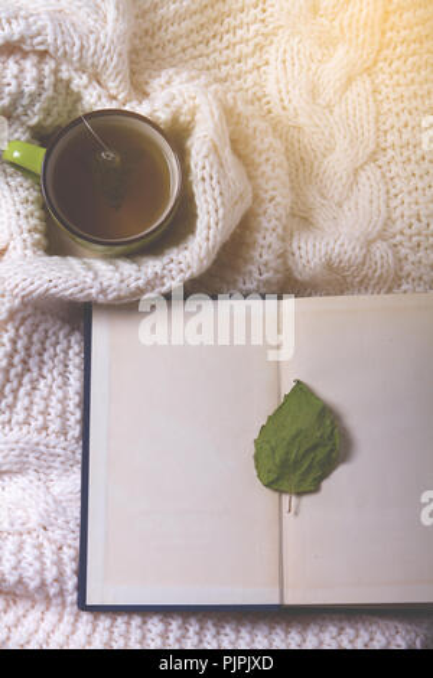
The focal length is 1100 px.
Guess how far the amber tea liquid is from the lens. Report lengths in meters. A rough figure will do. Return JSON. -> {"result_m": 0.74}
Can you tell how far the white book page seen at (176, 472) is from the camera (meters)? A rough figure will do. Return JSON. -> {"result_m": 0.73}
i need the depth for the tea bag seen at (110, 169)
Report lengths in meters. A rough figure will do. Return JSON. -> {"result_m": 0.74}
Say the depth of the spot at pixel (82, 397). Report lengths in meters. A rough figure will do. Return JSON. -> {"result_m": 0.76}
In this picture, how far from the camera is the green leaf seen at (298, 443) (meters)? A rough figure will do. Return JSON. -> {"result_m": 0.71}
Can you estimate how far the amber tea liquid seen at (108, 181) is from the green leaf seen at (298, 443) (meters)? A rough figure will do. Return JSON. -> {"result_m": 0.22}
So how far away from us is the tea bag string in this picture (meters)? A rough figure will do. Return JSON. -> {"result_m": 0.73}
Based on this photo, what's the distance between the tea bag seen at (110, 169) and the spot at pixel (84, 537) (meters)? A rough figure will do. Return JSON. -> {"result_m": 0.25}
